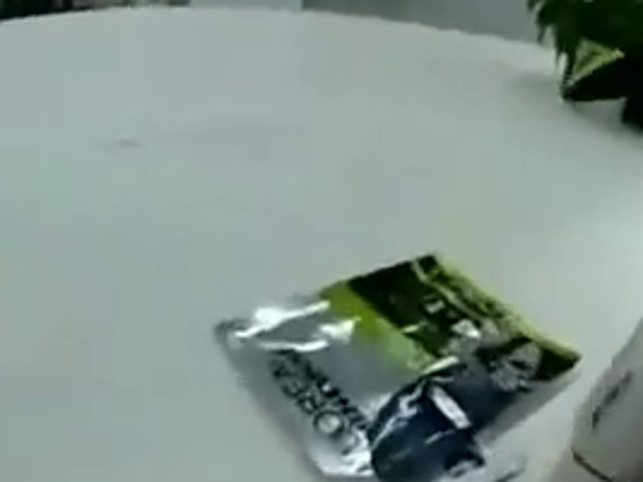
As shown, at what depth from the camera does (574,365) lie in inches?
9.92

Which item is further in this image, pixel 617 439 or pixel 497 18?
pixel 497 18

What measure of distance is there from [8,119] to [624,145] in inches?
32.83

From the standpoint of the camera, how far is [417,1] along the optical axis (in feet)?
9.285

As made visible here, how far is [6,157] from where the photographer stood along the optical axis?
1.128ft

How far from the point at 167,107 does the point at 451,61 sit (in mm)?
621

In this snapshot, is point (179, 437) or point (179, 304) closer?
point (179, 437)

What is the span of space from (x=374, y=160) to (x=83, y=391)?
314mm

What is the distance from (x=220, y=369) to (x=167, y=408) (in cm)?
3.2

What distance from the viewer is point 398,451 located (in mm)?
192

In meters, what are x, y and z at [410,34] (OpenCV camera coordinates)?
(0.183, -0.464, 1.071)

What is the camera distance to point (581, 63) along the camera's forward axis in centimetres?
80.0

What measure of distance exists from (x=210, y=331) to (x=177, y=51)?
50.8 cm

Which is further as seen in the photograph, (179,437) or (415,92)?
(415,92)

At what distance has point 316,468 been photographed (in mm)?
186

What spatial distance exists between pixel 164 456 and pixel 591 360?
234 millimetres

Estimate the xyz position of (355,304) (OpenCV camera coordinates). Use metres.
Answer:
(0.018, 0.034, 0.270)

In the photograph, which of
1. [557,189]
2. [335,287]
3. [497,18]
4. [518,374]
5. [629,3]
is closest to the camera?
[518,374]

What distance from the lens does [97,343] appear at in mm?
220

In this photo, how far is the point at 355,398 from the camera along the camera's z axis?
0.214 m

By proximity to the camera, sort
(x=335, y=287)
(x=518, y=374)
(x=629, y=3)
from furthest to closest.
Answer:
(x=629, y=3), (x=335, y=287), (x=518, y=374)

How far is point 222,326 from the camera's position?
0.244 m

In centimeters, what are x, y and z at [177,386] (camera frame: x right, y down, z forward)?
(-6.4, 6.1, 20.9)
